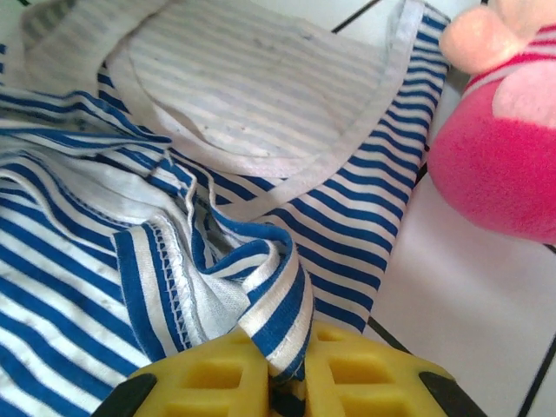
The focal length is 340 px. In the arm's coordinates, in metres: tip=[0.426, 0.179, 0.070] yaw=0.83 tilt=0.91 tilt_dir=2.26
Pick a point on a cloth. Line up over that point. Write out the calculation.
Cloth: at (148, 245)
Where the gripper would land: (285, 338)
Offset right in the image ≈ -0.048 m
Offset up in the image ≈ 0.038 m
Image right, in the arm's axes = (cos(yaw), sin(yaw)) = (cos(0.83), sin(0.83)) = (0.675, 0.738)
Image up, in the arm's axes = (-sin(yaw), cos(yaw)) = (-0.738, 0.675)
Move = offset right * image right + offset up * image up = -0.048 * (0.675, 0.738) + 0.038 * (-0.738, 0.675) = (-0.060, -0.010) m
Goal = tip + move = (0.426, 0.179) + (-0.060, -0.010) = (0.366, 0.169) m
Distance to move = sqrt((-0.060)^2 + (-0.010)^2) = 0.061 m
Lined up before the move (within 0.02 m)? 0.061 >= 0.02, so no
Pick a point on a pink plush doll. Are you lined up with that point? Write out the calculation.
Pink plush doll: at (493, 152)
Where the gripper would land: (285, 338)
Offset right in the image ≈ 0.087 m
Offset up in the image ≈ 0.070 m
Image right, in the arm's axes = (cos(yaw), sin(yaw)) = (cos(0.83), sin(0.83)) = (0.675, 0.738)
Image up, in the arm's axes = (-sin(yaw), cos(yaw)) = (-0.738, 0.675)
Move = offset right * image right + offset up * image up = 0.087 * (0.675, 0.738) + 0.070 * (-0.738, 0.675) = (0.007, 0.111) m
Goal = tip + move = (0.426, 0.179) + (0.007, 0.111) = (0.433, 0.290) m
Distance to move = sqrt(0.007^2 + 0.111^2) = 0.111 m
Lined up (within 0.02 m)? 0.111 >= 0.02, so no
